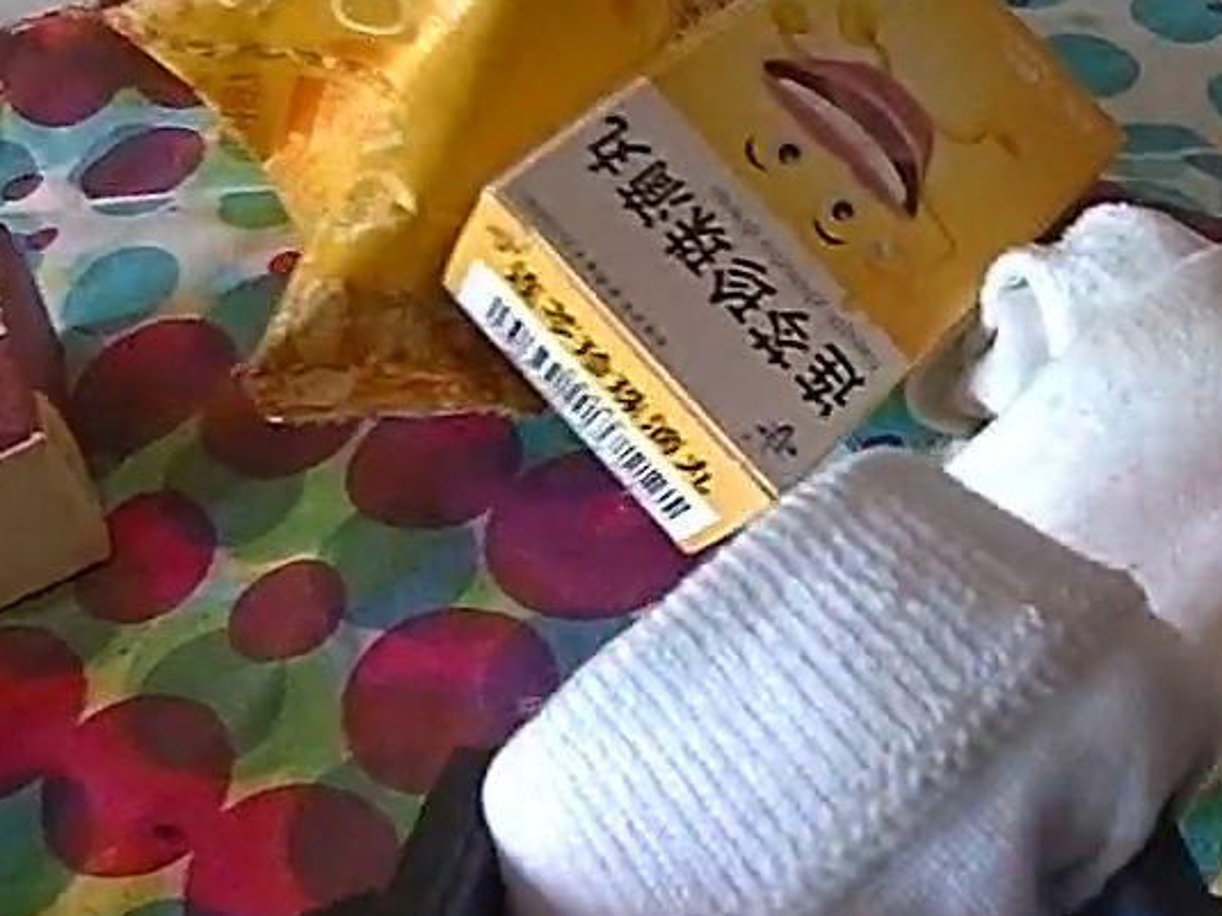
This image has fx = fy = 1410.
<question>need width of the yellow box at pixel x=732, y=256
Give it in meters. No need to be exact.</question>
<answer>0.05 m</answer>
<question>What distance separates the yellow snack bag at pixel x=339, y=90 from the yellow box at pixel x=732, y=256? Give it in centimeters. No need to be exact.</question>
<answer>10 cm</answer>
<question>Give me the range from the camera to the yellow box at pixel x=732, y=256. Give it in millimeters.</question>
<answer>171 mm</answer>
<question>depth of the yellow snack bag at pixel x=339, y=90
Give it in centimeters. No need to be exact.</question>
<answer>23 cm</answer>
